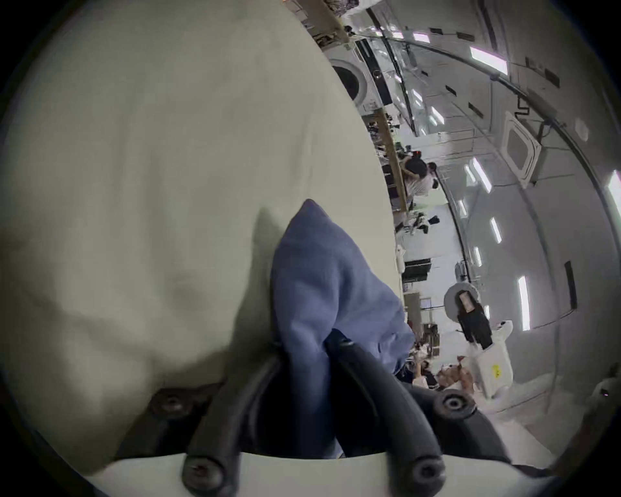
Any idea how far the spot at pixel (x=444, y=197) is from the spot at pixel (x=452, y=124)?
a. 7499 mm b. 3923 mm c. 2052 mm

b

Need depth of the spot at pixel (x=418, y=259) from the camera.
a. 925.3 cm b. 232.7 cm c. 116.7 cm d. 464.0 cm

d

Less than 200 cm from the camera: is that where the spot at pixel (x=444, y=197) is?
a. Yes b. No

b

